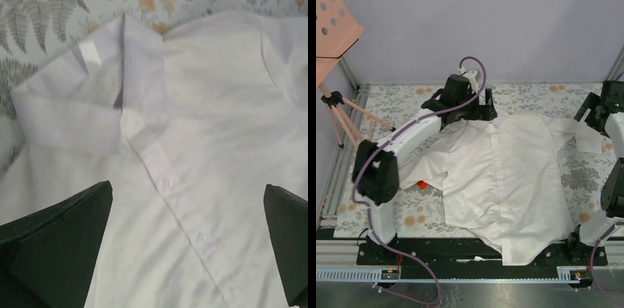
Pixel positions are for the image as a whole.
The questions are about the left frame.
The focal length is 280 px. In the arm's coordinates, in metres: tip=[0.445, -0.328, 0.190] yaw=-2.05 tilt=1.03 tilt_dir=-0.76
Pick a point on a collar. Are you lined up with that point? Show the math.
Collar: pixel (129, 96)
Where the gripper would land if lowered vertically: (124, 186)
Error right in the image ≈ 0.003 m
Error up in the image ≈ 0.102 m
Image right, in the arm's axes = (cos(yaw), sin(yaw)) = (cos(-2.05), sin(-2.05)) = (-0.461, -0.887)
Image up, in the arm's axes = (-sin(yaw), cos(yaw)) = (0.887, -0.461)
Move = error right × image right + error up × image up = 0.003 × (-0.461, -0.887) + 0.102 × (0.887, -0.461) = (0.089, -0.050) m
Goal = tip + move = (0.445, -0.328) + (0.089, -0.050) = (0.534, -0.378) m
Distance to move = √(0.089² + (-0.050)²) = 0.102 m
Lined up (within 0.02 m)? 0.102 ≥ 0.02, so no
